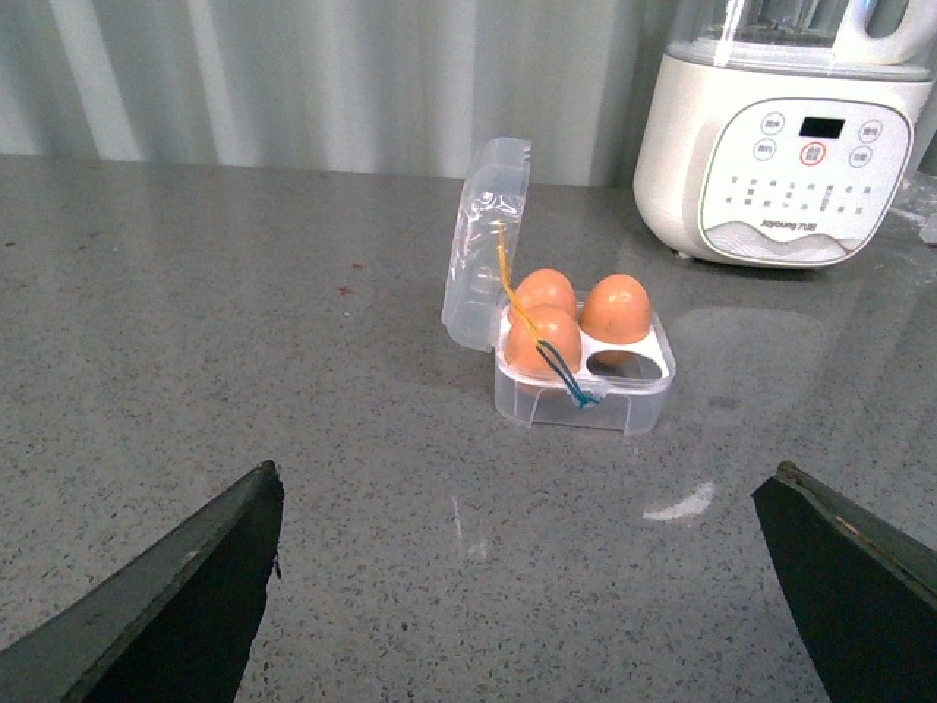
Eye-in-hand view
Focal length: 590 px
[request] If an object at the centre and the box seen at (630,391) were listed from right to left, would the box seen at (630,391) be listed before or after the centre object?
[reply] Before
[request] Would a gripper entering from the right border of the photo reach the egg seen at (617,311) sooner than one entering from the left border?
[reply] Yes
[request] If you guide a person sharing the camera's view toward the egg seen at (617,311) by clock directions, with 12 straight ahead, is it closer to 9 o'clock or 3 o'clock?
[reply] 3 o'clock
